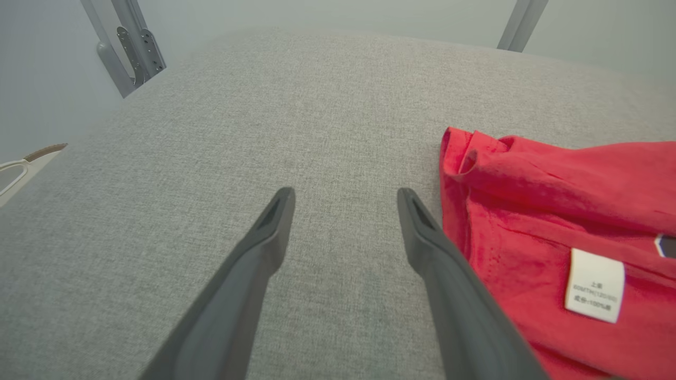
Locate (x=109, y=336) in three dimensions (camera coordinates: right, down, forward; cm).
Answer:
(-11.6, 7.9, 12.2)

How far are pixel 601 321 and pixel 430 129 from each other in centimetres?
15.8

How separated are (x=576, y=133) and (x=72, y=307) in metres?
0.379

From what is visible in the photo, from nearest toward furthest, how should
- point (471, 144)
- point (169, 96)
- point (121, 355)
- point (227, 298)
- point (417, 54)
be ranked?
point (227, 298), point (121, 355), point (471, 144), point (169, 96), point (417, 54)

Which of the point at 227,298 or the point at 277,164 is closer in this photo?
the point at 227,298

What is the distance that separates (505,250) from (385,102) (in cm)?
16.0

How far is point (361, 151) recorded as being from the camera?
0.195m

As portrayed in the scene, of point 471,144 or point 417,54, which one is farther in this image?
point 417,54

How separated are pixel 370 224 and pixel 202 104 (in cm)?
19.2

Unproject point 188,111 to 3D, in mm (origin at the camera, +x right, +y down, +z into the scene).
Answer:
(-135, -61, 228)

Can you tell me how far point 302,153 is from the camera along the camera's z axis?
0.192 metres

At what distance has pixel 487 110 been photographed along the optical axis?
23.8 centimetres

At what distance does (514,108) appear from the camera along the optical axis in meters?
0.241

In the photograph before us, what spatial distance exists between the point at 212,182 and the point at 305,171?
6.4 cm

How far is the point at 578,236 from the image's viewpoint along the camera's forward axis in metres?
0.135

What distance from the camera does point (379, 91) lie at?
0.253 meters

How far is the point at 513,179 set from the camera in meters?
0.134

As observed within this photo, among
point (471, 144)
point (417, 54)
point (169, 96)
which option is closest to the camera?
point (471, 144)

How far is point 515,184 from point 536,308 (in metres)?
0.063

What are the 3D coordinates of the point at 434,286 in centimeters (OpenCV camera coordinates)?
(2.6, 3.0, 7.1)

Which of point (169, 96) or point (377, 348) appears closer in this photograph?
point (377, 348)

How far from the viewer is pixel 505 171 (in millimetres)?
133

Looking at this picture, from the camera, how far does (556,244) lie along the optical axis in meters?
0.136
